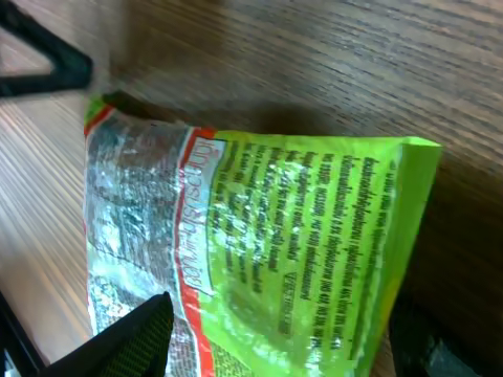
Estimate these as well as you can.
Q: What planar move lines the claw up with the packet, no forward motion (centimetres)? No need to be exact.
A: left by 1 / up by 3
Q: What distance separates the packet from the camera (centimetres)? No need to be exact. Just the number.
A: 8
